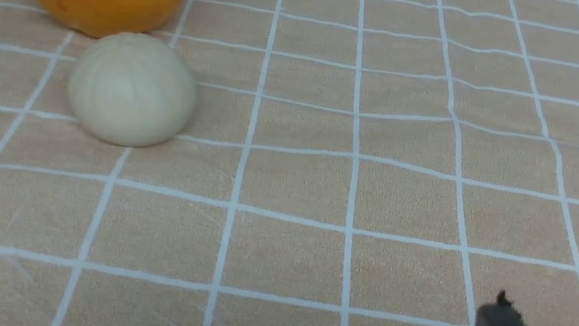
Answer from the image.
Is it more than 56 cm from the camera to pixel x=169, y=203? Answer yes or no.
No.
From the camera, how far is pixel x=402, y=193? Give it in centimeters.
Close to 30.1 cm.
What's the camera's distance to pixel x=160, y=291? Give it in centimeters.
I'd estimate 24.7 cm.
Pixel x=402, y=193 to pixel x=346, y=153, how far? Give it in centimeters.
Roughly 3.3 cm.
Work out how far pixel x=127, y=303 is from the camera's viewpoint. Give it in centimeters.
Its depth is about 24.1 cm.
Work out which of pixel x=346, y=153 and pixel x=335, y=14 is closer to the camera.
The nearer one is pixel x=346, y=153.
